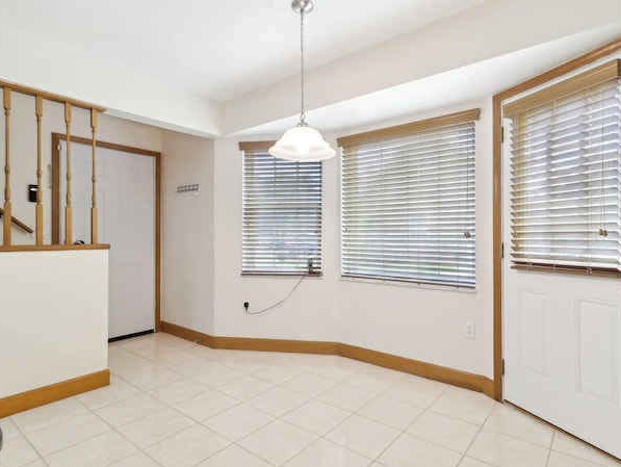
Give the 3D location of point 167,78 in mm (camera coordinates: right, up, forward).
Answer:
(-1254, 1367, 3156)

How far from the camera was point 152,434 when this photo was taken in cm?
218

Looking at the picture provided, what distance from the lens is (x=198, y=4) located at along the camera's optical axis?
214 centimetres

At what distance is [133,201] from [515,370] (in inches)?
165

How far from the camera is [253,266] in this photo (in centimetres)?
381

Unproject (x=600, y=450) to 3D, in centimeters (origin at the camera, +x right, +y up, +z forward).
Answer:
(162, -121, 195)

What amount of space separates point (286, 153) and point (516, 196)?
1618 mm

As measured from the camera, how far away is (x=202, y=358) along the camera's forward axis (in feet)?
11.6

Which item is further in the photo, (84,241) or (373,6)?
(84,241)

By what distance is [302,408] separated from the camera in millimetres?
2498

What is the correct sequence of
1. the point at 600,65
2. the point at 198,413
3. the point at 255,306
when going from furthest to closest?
the point at 255,306 > the point at 198,413 > the point at 600,65

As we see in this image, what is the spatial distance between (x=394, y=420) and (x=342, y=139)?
8.05ft

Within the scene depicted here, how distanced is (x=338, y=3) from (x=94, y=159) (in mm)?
2231

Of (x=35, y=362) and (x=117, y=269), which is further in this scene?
(x=117, y=269)

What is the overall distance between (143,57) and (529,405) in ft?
12.4

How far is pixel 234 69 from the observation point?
9.78 ft

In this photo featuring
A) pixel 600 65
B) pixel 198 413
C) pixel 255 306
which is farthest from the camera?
pixel 255 306

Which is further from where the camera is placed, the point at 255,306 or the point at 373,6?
the point at 255,306

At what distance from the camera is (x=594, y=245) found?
2.00 meters

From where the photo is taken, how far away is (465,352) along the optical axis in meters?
2.79

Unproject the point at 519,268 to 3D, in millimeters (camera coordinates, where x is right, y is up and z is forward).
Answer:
(1436, -243, 2407)

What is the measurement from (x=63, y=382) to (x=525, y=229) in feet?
11.5

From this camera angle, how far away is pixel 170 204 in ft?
14.4
